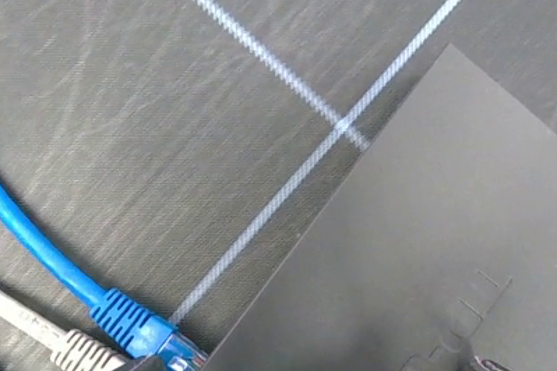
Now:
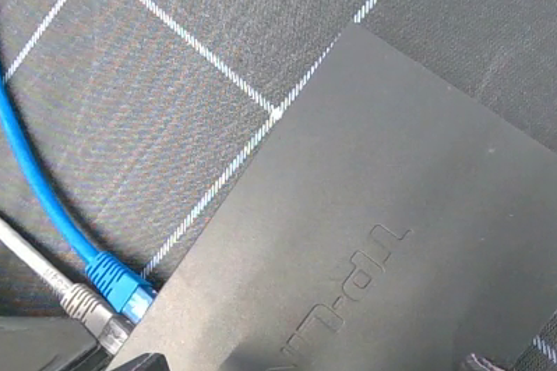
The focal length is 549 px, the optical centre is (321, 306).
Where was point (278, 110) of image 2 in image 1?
[344, 122]
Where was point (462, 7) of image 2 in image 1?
[536, 30]
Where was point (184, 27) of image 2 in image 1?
[219, 4]
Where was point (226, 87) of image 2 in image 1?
[278, 88]
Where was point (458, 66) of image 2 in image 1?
[533, 92]
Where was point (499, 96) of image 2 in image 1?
out of view
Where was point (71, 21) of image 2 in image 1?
out of view
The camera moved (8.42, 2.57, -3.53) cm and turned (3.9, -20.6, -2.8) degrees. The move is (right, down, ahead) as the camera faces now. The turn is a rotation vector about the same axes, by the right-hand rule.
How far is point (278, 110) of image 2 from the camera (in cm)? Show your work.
Same point in image 1: (344, 122)
Lens distortion: small
With the camera's turn undone = (344, 122) rotated by (-3.9, 20.6, 2.8) degrees = (560, 155)
Disparity in x = 560 − 278 = 282 px
Pixels from centre = 560 − 321 = 239 px
Depth = (focal length × move right − pixels from centre × move ahead) ÷ disparity = (549 × 8.42 − 239 × (-3.53)) ÷ 282 = (4622.58 − (-843.67)) ÷ 282 = 5466.25 ÷ 282 = 19.4 cm
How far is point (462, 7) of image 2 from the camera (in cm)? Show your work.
Same point in image 1: (536, 30)
Lens distortion: small
With the camera's turn undone = (536, 30) rotated by (-3.9, 20.6, 2.8) degrees = (818, 32)
Disparity in x = 818 − 462 = 356 px
Pixels from centre = 818 − 321 = 497 px
Depth = (focal length × move right − pixels from centre × move ahead) ÷ disparity = (549 × 8.42 − 497 × (-3.53)) ÷ 356 = (4622.58 − (-1754.41)) ÷ 356 = 6376.99 ÷ 356 = 17.9 cm
